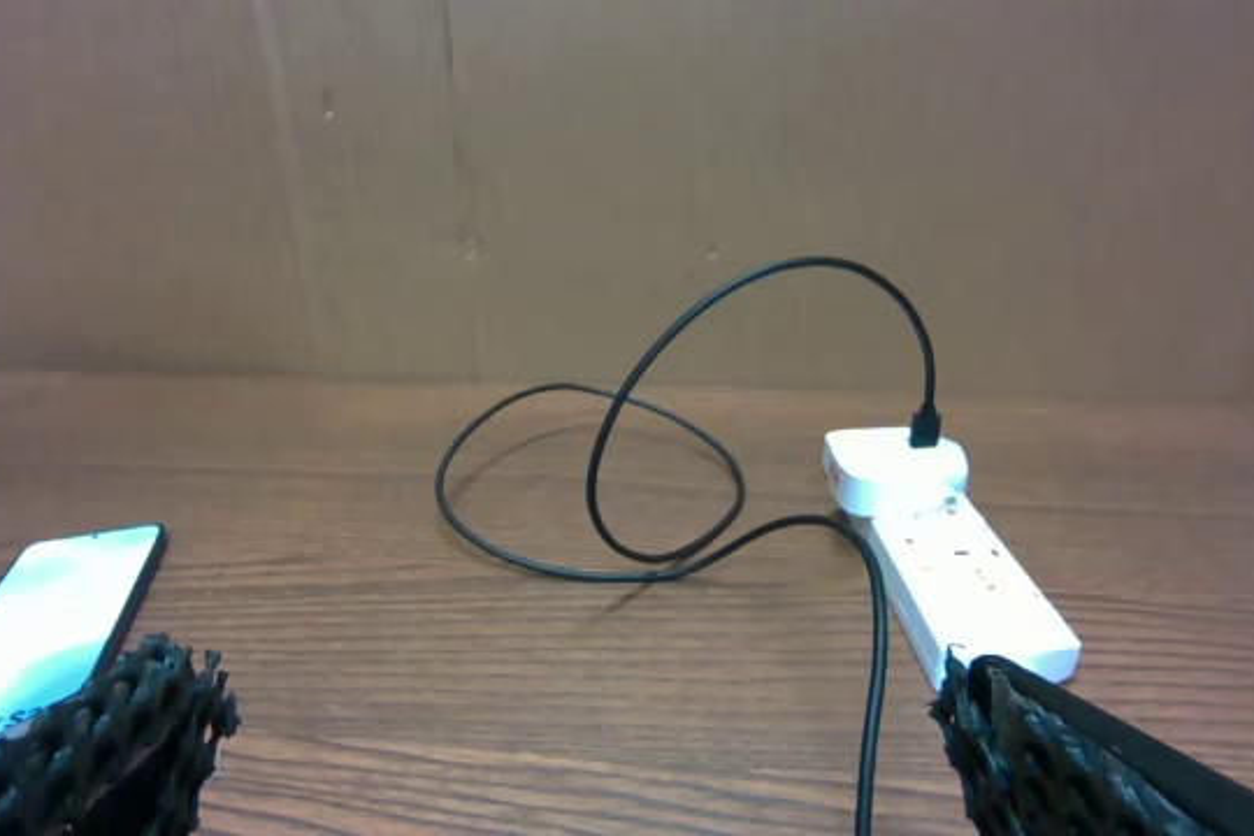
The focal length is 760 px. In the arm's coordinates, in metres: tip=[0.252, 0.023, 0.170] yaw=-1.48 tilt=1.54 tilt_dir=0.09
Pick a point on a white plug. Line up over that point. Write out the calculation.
White plug: at (969, 604)
Spot straight below the gripper: below the picture
Offset right in the picture ≈ 0.168 m
Offset up in the picture ≈ 0.201 m
Picture right, in the arm's axes = (cos(yaw), sin(yaw)) = (cos(-1.48), sin(-1.48)) = (0.091, -0.996)
Picture up, in the arm's axes = (-sin(yaw), cos(yaw)) = (0.996, 0.091)
Move = offset right × picture right + offset up × picture up = 0.168 × (0.091, -0.996) + 0.201 × (0.996, 0.091) = (0.215, -0.149) m
New position = tip + move = (0.252, 0.023) + (0.215, -0.149) = (0.467, -0.126) m
Distance to move = √(0.215² + (-0.149)²) = 0.262 m
Lined up to begin with (within 0.02 m)? 0.262 ≥ 0.02, so no
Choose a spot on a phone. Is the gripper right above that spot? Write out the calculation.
Phone: at (40, 637)
Spot straight below the gripper: below the picture
Offset right in the picture ≈ -0.269 m
Offset up in the picture ≈ 0.201 m
Picture right, in the arm's axes = (cos(yaw), sin(yaw)) = (cos(-1.48), sin(-1.48)) = (0.091, -0.996)
Picture up, in the arm's axes = (-sin(yaw), cos(yaw)) = (0.996, 0.091)
Move = offset right × picture right + offset up × picture up = -0.269 × (0.091, -0.996) + 0.201 × (0.996, 0.091) = (0.176, 0.286) m
New position = tip + move = (0.252, 0.023) + (0.176, 0.286) = (0.428, 0.309) m
Distance to move = √(0.176² + 0.286²) = 0.336 m
Lined up (within 0.02 m)? 0.336 ≥ 0.02, so no
